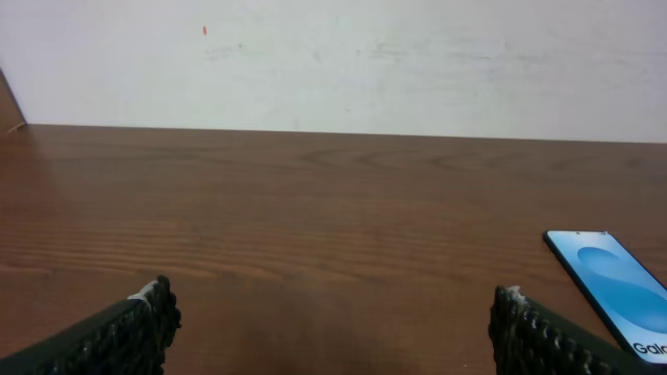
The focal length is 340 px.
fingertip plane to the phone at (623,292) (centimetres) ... 16.3
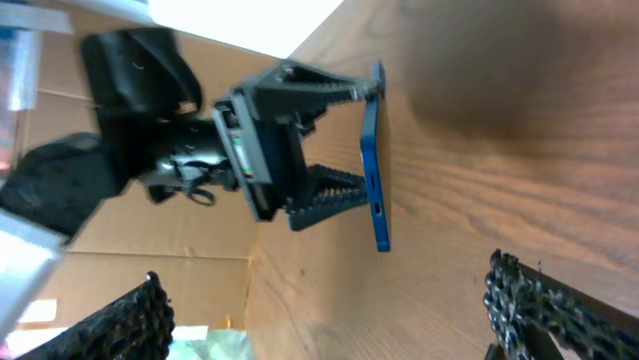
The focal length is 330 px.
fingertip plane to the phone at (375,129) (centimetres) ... 9.1
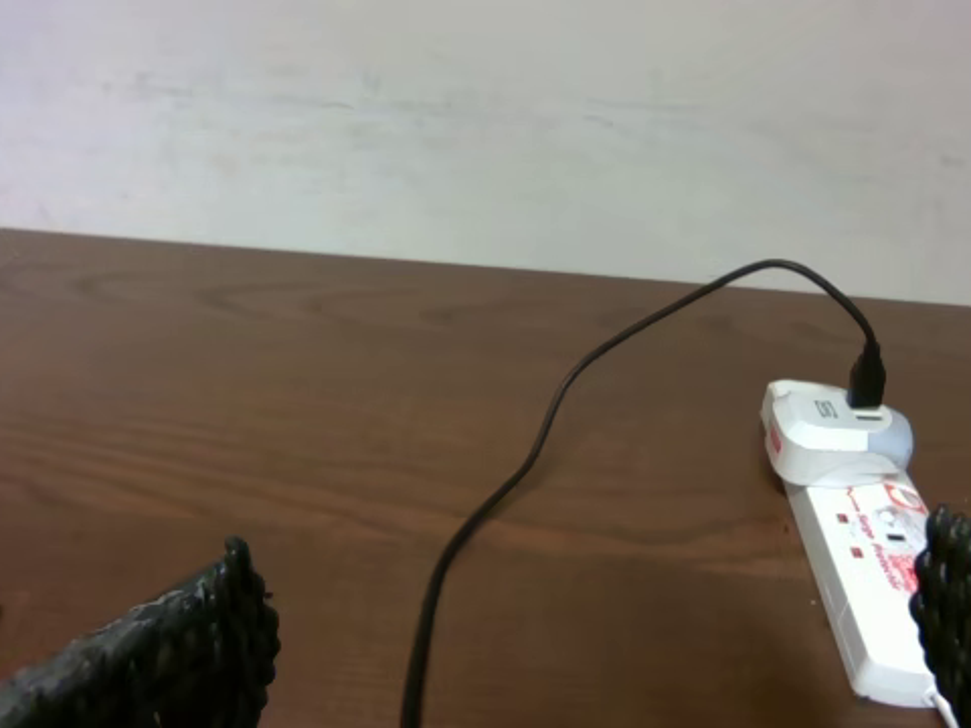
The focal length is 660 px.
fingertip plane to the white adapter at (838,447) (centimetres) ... 20.7
